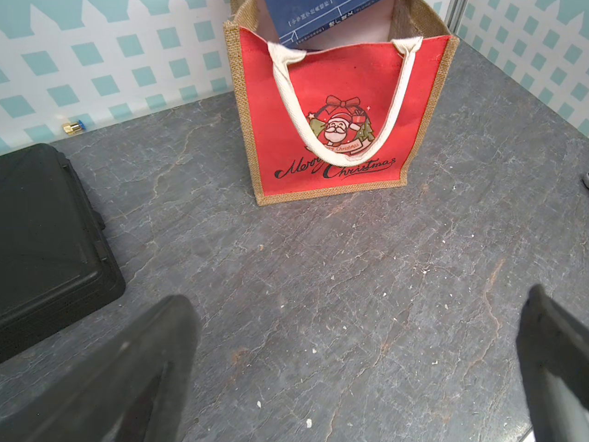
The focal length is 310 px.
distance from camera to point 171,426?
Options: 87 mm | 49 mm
87 mm
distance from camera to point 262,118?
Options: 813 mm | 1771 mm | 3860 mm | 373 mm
373 mm
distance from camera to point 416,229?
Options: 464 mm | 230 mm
464 mm
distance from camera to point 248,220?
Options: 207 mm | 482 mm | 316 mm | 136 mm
482 mm
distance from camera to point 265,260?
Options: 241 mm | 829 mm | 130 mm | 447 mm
447 mm
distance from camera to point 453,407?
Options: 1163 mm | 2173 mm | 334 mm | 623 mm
334 mm
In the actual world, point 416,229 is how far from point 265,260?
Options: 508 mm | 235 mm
235 mm
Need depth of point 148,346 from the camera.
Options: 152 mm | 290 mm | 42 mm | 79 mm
79 mm
